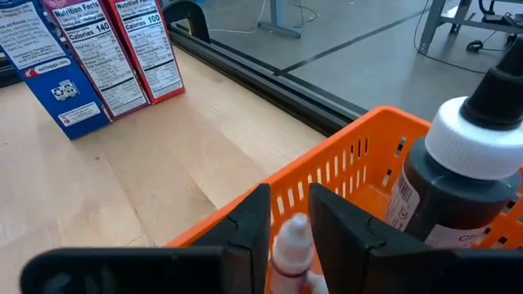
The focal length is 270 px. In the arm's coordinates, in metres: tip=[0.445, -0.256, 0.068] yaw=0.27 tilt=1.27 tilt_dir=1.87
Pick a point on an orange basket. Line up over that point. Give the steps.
Orange basket: at (355, 162)
Spot straight below the gripper: (292, 271)
Error right in the image ≈ 0.043 m
Error up in the image ≈ 0.046 m
Image right, in the arm's axes = (cos(yaw), sin(yaw)) = (cos(0.27), sin(0.27)) = (0.964, 0.267)
Image up, in the arm's axes = (-sin(yaw), cos(yaw)) = (-0.267, 0.964)
Move = error right × image right + error up × image up = 0.043 × (0.964, 0.267) + 0.046 × (-0.267, 0.964) = (0.029, 0.056) m
Target = tip + move = (0.445, -0.256) + (0.029, 0.056) = (0.474, -0.200) m
Length of the move = √(0.029² + 0.056²) = 0.063 m
Lined up to begin with (within 0.02 m)? 0.063 ≥ 0.02, so no
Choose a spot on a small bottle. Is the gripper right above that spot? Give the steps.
Small bottle: at (292, 248)
Spot straight below the gripper: (292, 271)
Error right in the image ≈ 0.000 m
Error up in the image ≈ -0.019 m (measured in the arm's xy plane; from this camera angle, the point appears above the landing spot)
Image right, in the arm's axes = (cos(yaw), sin(yaw)) = (cos(0.27), sin(0.27)) = (0.964, 0.267)
Image up, in the arm's axes = (-sin(yaw), cos(yaw)) = (-0.267, 0.964)
Move = error right × image right + error up × image up = 0.000 × (0.964, 0.267) + (-0.019) × (-0.267, 0.964) = (0.005, -0.018) m
Target = tip + move = (0.445, -0.256) + (0.005, -0.018) = (0.450, -0.274) m
Length of the move = √(0.005² + (-0.018)²) = 0.019 m
Lined up (within 0.02 m)? 0.019 < 0.02, so yes
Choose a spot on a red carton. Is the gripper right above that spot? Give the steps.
Red carton: at (136, 13)
Spot straight below the gripper: (292, 271)
Error right in the image ≈ -0.122 m
Error up in the image ≈ 0.192 m
Image right, in the arm's axes = (cos(yaw), sin(yaw)) = (cos(0.27), sin(0.27)) = (0.964, 0.267)
Image up, in the arm's axes = (-sin(yaw), cos(yaw)) = (-0.267, 0.964)
Move = error right × image right + error up × image up = -0.122 × (0.964, 0.267) + 0.192 × (-0.267, 0.964) = (-0.169, 0.153) m
Target = tip + move = (0.445, -0.256) + (-0.169, 0.153) = (0.276, -0.103) m
Length of the move = √((-0.169)² + 0.153²) = 0.228 m
Lined up (within 0.02 m)? 0.228 ≥ 0.02, so no
